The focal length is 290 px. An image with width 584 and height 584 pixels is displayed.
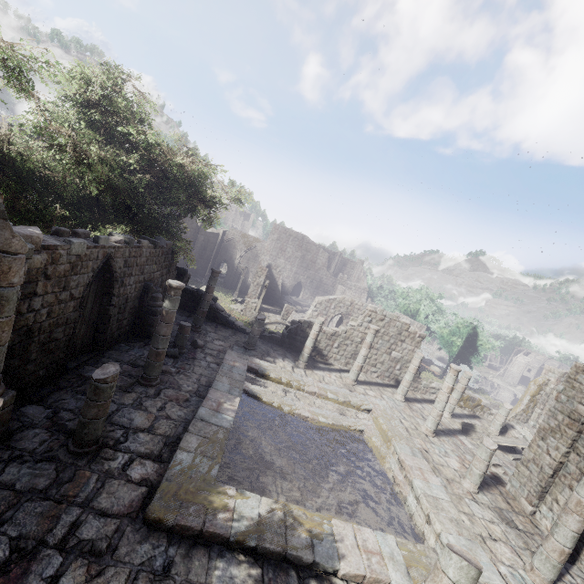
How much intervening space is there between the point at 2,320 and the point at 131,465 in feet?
14.8

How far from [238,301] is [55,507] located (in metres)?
32.2

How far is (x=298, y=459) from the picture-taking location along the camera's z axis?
10.4 meters

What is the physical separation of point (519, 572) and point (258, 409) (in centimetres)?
978

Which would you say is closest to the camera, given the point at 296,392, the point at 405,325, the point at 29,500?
the point at 29,500

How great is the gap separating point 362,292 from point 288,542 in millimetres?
48952

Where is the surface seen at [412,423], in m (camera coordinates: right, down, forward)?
(6.72, 7.33, 16.23)

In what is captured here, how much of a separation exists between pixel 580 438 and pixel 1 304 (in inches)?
739

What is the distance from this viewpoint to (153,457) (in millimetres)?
7918

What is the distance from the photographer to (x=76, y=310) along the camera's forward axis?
922 centimetres

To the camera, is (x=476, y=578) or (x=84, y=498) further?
(x=84, y=498)

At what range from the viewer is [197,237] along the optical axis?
44062mm

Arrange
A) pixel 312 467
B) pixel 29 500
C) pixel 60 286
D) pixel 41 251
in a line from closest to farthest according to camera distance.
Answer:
pixel 29 500 < pixel 41 251 < pixel 60 286 < pixel 312 467

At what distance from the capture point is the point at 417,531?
366 inches

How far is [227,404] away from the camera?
10.8 meters

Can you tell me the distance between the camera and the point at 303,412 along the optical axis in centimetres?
1379

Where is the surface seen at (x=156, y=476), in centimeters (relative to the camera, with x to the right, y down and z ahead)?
(-344, 469, 741)

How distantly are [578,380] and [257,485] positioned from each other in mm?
13233

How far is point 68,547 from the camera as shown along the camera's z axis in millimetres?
5438

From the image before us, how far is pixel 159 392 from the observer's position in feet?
34.6

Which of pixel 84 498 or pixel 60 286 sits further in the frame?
pixel 60 286

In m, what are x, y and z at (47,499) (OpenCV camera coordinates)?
(-5.06, 4.31, 6.06)

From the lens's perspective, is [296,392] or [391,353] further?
[391,353]
